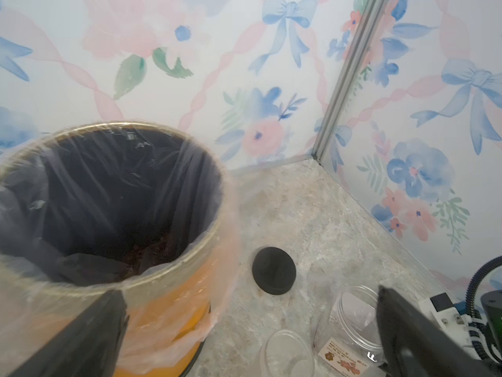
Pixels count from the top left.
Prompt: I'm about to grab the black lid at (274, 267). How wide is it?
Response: 8.4 cm

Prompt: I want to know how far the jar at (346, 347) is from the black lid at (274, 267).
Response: 16.7 cm

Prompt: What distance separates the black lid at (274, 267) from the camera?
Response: 51.2 cm

